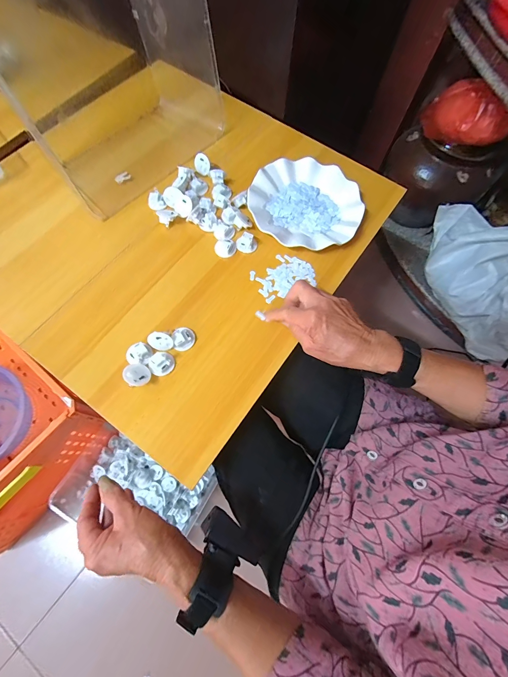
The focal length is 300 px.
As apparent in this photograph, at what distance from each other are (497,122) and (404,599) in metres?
0.993

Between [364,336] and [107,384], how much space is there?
32.2cm

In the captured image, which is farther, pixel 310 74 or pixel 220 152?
pixel 310 74

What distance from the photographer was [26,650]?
26.50 inches

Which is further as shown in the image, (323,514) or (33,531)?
(33,531)

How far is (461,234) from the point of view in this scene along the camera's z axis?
0.832 metres

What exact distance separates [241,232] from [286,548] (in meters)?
0.446

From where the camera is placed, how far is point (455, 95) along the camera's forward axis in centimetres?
75.7

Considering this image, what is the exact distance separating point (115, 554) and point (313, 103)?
60.15 inches

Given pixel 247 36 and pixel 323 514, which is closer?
pixel 323 514

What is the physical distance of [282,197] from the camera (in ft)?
1.668

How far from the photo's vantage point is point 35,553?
2.801 ft

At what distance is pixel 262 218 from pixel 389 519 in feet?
1.422

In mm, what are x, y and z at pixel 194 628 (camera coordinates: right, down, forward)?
(-57, 276, 285)

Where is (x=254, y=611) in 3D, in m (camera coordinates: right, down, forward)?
(0.001, 0.266, 0.292)

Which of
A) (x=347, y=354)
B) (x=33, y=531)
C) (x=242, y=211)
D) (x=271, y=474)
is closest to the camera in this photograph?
(x=347, y=354)

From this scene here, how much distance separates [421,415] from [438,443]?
138 mm

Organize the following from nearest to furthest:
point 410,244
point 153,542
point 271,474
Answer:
point 153,542, point 271,474, point 410,244

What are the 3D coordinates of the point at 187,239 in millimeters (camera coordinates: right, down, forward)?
(-105, -157, 476)

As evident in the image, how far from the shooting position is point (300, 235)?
486 millimetres

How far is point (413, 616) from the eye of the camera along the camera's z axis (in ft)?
0.796

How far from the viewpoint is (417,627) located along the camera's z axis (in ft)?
0.770

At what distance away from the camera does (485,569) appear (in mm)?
194
